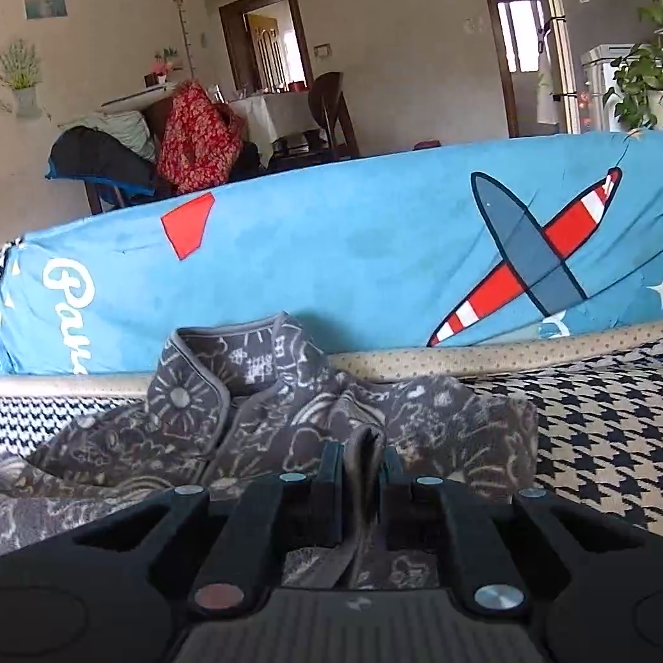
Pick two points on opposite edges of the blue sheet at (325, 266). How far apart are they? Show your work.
Actual size ≈ 16.0 cm
Edges: (316, 167), (334, 351)
Size in the image = √((334 − 316)² + (351 − 167)²) = 185 px
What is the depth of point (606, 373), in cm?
32.7
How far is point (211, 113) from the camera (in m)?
1.692
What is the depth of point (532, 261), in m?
0.353
